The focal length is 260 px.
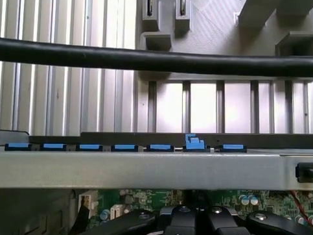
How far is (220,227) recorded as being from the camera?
0.09 meters

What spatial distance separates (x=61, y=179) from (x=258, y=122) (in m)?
0.23

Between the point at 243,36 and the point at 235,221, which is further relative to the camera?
the point at 243,36

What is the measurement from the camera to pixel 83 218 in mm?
218

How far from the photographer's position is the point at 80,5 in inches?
12.42

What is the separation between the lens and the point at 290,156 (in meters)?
0.12

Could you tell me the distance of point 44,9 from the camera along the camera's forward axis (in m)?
0.32

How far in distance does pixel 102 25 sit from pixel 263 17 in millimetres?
184

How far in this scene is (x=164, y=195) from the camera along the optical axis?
266mm

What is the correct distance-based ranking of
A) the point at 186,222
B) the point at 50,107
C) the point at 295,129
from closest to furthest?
the point at 186,222, the point at 295,129, the point at 50,107

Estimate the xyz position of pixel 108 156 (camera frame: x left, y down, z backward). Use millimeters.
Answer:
(22, 18, -121)

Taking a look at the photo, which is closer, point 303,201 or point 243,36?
point 303,201

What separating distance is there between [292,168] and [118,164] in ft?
0.27

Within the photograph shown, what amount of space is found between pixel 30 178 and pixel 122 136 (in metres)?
0.16

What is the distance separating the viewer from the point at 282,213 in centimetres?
25.2

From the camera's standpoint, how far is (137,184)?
11.9cm

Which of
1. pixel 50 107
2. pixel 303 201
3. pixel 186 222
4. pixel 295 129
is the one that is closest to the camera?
pixel 186 222

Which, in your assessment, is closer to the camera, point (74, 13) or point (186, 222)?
point (186, 222)

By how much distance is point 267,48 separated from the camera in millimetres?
287

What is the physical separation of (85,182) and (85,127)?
18.5cm

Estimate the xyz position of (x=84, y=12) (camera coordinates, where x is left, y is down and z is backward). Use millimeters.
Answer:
(85, -125, -314)

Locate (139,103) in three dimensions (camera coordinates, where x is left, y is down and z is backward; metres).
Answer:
(0.019, -0.016, -0.297)

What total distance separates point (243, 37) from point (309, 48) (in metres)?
0.07
